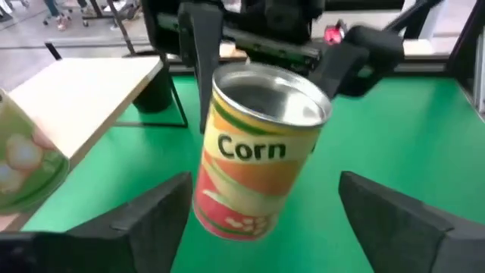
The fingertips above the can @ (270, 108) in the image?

no

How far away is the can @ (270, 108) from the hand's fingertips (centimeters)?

roughly 3 centimeters

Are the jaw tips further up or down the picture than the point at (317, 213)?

up

